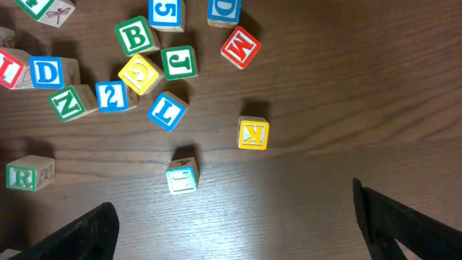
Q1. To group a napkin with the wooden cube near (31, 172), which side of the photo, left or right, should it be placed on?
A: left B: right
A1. A

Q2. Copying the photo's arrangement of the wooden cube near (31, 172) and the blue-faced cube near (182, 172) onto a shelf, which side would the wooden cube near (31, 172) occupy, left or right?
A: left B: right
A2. A

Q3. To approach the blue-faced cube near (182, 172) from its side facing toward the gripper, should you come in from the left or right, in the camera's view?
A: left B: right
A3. B

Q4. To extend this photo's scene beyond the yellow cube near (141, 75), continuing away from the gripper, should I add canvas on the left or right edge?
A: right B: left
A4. B

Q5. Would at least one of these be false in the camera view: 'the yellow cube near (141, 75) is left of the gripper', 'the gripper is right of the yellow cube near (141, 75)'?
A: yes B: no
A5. B

